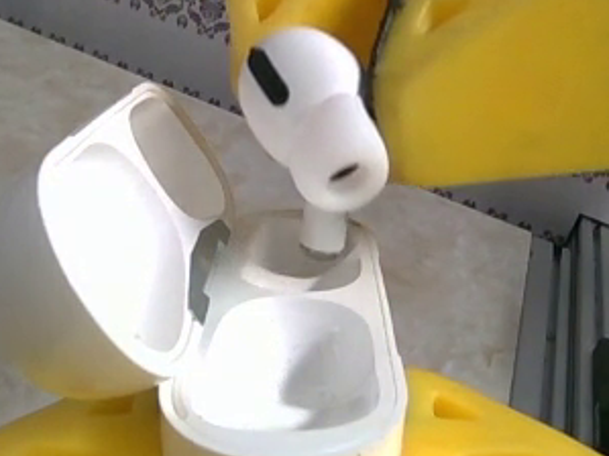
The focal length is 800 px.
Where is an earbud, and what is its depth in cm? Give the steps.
Pixel: (298, 84)
Edges: (275, 32), (355, 208)
Span in pixels = √((355 - 275)² + (208 - 32)²) = 193 px
Actual span ≈ 2.1 cm
Distance = focal length · actual span / span in pixels = 800 · 2.1 / 193 = 8.7 cm
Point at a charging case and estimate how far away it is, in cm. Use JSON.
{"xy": [121, 281], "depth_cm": 6.9}
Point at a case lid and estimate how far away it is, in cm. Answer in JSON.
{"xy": [135, 200], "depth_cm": 8.0}
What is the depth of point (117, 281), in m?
0.068
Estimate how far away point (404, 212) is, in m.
0.713
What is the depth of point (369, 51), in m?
0.116
